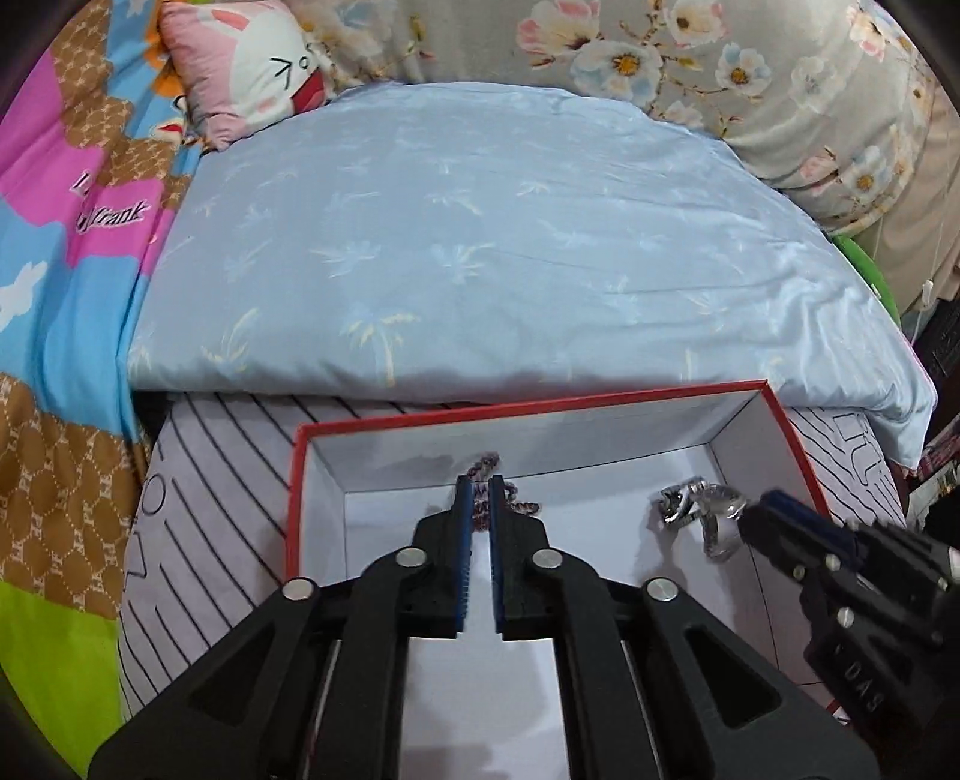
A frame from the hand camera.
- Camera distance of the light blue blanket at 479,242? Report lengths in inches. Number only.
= 9.6
